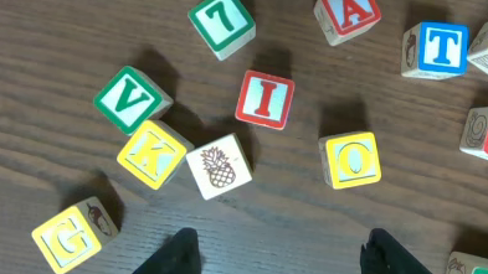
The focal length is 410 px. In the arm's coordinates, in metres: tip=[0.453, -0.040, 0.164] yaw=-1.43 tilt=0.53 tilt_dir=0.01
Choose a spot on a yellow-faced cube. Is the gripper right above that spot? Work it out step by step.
Yellow-faced cube: at (348, 150)
Where the gripper would land: (257, 179)
Error right in the image ≈ 0.052 m
Error up in the image ≈ 0.020 m
Image right, in the arm's axes = (cos(yaw), sin(yaw)) = (cos(-1.43), sin(-1.43)) = (0.140, -0.990)
Image up, in the arm's axes = (-sin(yaw), cos(yaw)) = (0.990, 0.140)
Move = error right × image right + error up × image up = 0.052 × (0.140, -0.990) + 0.020 × (0.990, 0.140) = (0.027, -0.049) m
New position = tip + move = (0.453, -0.040) + (0.027, -0.049) = (0.480, -0.089) m
Length of the move = √(0.027² + (-0.049)²) = 0.056 m
Lined up (within 0.02 m)? 0.056 ≥ 0.02, so no
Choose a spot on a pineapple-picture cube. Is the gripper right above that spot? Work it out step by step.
Pineapple-picture cube: at (216, 160)
Where the gripper would land: (257, 179)
Error right in the image ≈ -0.025 m
Error up in the image ≈ 0.014 m
Image right, in the arm's axes = (cos(yaw), sin(yaw)) = (cos(-1.43), sin(-1.43)) = (0.140, -0.990)
Image up, in the arm's axes = (-sin(yaw), cos(yaw)) = (0.990, 0.140)
Move = error right × image right + error up × image up = -0.025 × (0.140, -0.990) + 0.014 × (0.990, 0.140) = (0.010, 0.027) m
New position = tip + move = (0.453, -0.040) + (0.010, 0.027) = (0.463, -0.013) m
Length of the move = √(0.010² + 0.027²) = 0.029 m
Lined up (within 0.02 m)? 0.029 ≥ 0.02, so no
